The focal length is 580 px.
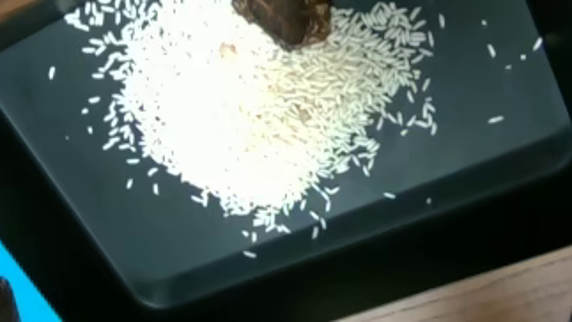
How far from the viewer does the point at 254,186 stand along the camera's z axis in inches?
11.52

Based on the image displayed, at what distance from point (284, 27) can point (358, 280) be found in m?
0.133

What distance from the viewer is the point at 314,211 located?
0.973 feet

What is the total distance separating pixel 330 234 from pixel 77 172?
0.136 metres

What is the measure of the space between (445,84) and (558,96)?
2.00 inches

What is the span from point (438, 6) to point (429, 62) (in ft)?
0.084

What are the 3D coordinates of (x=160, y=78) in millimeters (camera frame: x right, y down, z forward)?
(-60, -39, 271)

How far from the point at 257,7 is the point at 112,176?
0.126 metres

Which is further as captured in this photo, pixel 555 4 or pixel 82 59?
pixel 82 59

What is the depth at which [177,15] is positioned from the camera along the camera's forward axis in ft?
0.836

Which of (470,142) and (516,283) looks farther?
(516,283)

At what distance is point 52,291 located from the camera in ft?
0.968

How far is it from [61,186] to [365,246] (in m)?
0.163

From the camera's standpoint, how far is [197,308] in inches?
13.03

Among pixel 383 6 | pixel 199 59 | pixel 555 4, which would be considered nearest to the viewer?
pixel 555 4

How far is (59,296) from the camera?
29.8 cm

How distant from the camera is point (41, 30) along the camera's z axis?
0.878 feet

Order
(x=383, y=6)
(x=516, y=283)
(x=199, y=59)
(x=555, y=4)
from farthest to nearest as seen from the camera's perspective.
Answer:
(x=516, y=283)
(x=199, y=59)
(x=383, y=6)
(x=555, y=4)

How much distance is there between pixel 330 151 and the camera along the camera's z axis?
0.913 feet

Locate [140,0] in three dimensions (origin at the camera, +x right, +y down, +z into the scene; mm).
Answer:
(-66, -73, 254)

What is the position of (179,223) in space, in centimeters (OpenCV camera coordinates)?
(-5.6, 3.3, 31.0)

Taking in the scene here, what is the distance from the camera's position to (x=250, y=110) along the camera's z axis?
0.272 m

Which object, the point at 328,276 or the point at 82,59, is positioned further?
the point at 328,276
